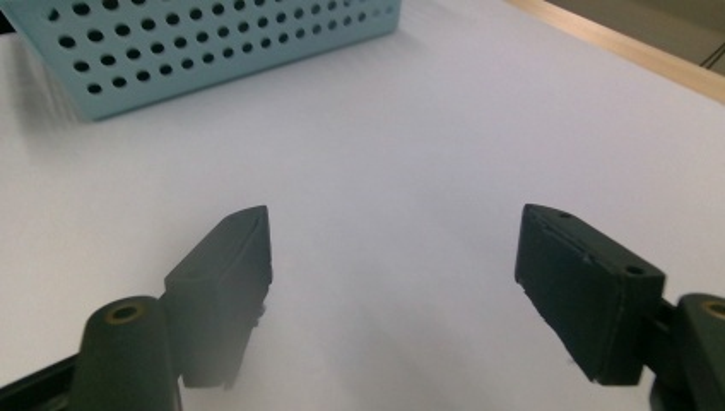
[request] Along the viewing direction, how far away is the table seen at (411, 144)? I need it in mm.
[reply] 249 mm
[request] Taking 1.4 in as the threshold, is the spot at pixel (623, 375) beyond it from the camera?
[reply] Yes
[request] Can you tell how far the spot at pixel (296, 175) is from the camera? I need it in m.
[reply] 0.228 m
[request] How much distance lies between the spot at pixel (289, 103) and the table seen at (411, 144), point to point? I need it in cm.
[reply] 9.6 cm
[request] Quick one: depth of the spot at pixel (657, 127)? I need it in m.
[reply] 0.266 m
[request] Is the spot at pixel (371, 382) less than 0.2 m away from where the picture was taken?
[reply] Yes
